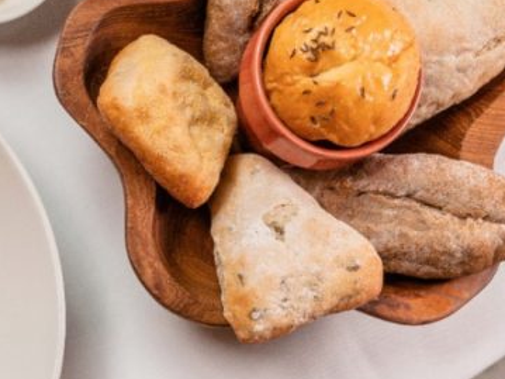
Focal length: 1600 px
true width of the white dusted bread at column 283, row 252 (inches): 2.9
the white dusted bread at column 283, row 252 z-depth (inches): 26.6
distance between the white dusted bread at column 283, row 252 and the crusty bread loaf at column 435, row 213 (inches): 2.9
